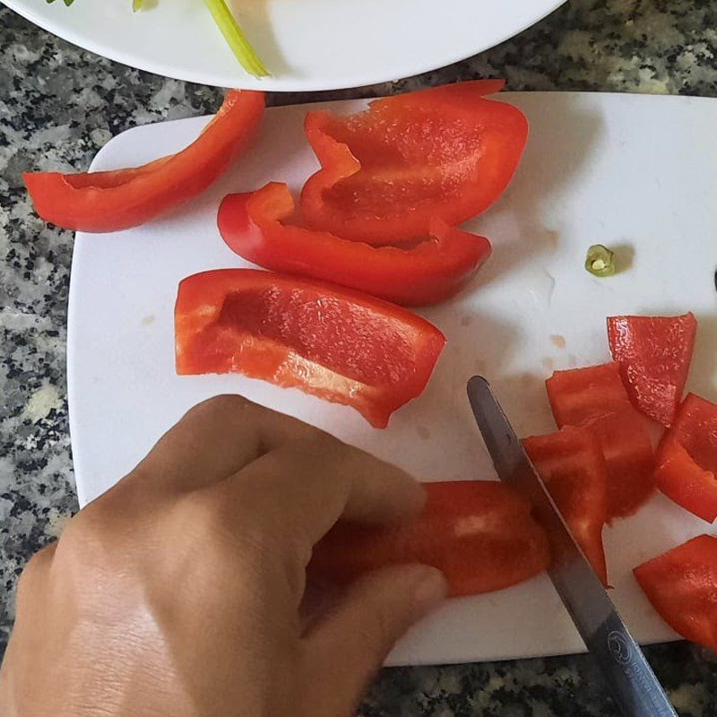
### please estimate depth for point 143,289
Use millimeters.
482 mm.

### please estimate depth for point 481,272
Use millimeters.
485 mm.

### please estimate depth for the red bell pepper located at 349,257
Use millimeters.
463 mm.

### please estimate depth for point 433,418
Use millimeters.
467 mm.

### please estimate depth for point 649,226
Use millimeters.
492 mm.

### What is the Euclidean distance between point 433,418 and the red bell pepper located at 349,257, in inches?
2.4 in.

